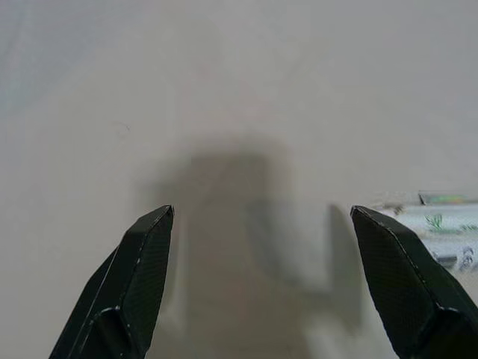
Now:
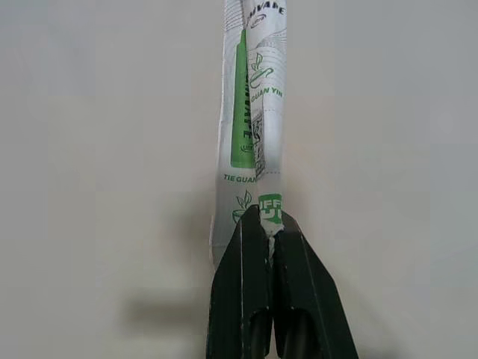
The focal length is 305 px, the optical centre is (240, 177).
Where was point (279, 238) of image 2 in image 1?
on the gripper
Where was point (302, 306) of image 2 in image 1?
on the gripper
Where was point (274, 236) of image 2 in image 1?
on the gripper
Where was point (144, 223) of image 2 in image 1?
[307, 165]
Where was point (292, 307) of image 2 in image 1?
on the gripper
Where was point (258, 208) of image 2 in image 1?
on the gripper
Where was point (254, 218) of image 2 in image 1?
on the gripper
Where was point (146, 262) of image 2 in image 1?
[302, 202]
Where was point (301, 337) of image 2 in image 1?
on the gripper
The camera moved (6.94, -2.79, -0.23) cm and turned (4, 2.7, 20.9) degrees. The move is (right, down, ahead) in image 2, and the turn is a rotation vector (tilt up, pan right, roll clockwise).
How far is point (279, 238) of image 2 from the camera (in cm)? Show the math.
In image 1: it moves with the camera, so can't triangulate
Depth by eye ≈ 7.8 cm
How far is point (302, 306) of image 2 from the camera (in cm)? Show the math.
In image 1: it moves with the camera, so can't triangulate
Depth by eye ≈ 6.4 cm
